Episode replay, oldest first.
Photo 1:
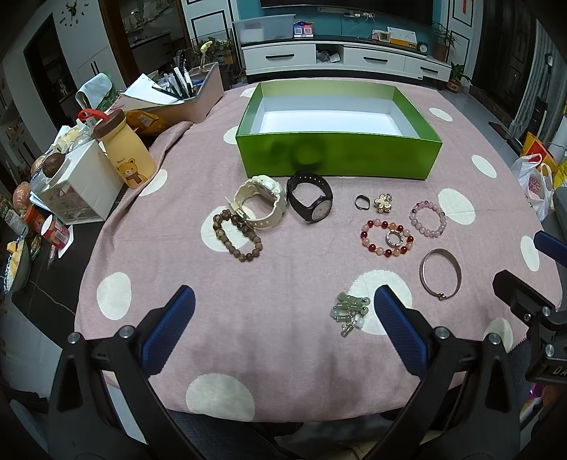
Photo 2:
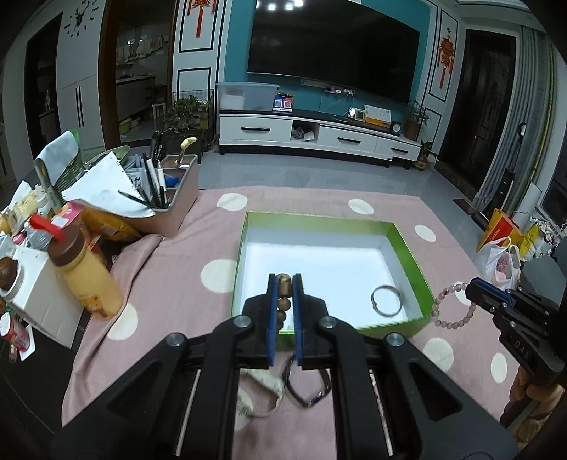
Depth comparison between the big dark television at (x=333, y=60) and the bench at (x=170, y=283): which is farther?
the big dark television
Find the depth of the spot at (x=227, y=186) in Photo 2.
138.9 centimeters
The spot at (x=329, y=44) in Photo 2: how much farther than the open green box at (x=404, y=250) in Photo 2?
109.0 centimeters
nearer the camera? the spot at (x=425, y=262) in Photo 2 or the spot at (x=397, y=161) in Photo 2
the spot at (x=425, y=262) in Photo 2
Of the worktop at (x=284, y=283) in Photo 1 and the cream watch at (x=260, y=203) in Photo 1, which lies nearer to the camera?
the worktop
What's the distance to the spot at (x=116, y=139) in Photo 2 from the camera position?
189.1 centimeters
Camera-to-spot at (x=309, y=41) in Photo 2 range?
140.7 centimeters
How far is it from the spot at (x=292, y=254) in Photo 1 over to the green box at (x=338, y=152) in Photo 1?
13.9 centimeters
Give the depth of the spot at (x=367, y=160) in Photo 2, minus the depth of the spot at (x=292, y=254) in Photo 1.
178.3 centimeters
